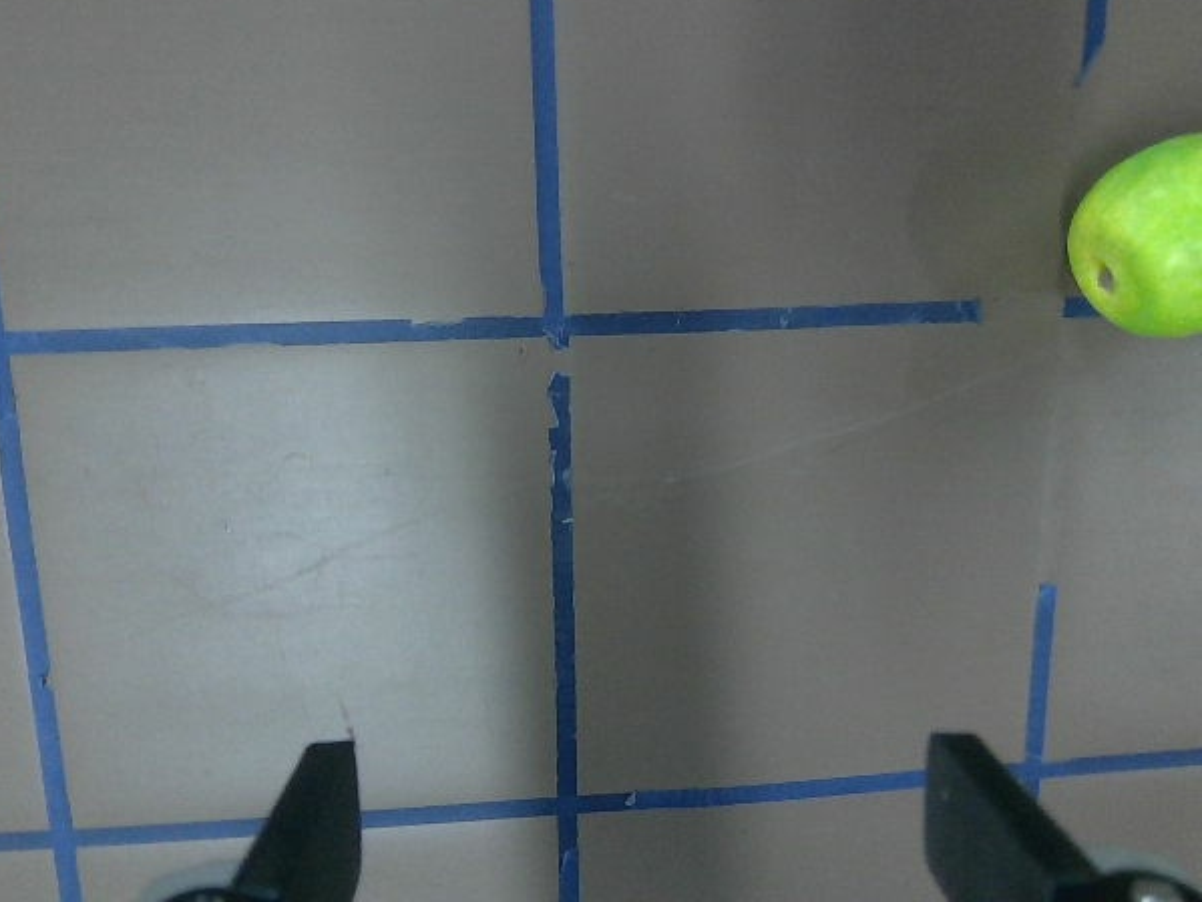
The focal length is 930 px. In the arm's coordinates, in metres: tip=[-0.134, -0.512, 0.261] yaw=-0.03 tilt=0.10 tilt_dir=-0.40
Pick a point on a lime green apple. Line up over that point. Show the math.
Lime green apple: pixel (1136, 223)
Spot straight below the gripper: (541, 462)
Offset right in the image ~ 0.236 m
Offset up in the image ~ 0.101 m
Image right, in the arm's axes = (cos(yaw), sin(yaw)) = (cos(-0.03), sin(-0.03)) = (1.000, -0.030)
Image up, in the arm's axes = (-sin(yaw), cos(yaw)) = (0.030, 1.000)
Move = offset right * image right + offset up * image up = 0.236 * (1.000, -0.030) + 0.101 * (0.030, 1.000) = (0.239, 0.094) m
New position = tip + move = (-0.134, -0.512) + (0.239, 0.094) = (0.105, -0.418) m
Length of the move = sqrt(0.239**2 + 0.094**2) = 0.257 m
Lined up before the move (within 0.02 m)? 0.257 >= 0.02, so no
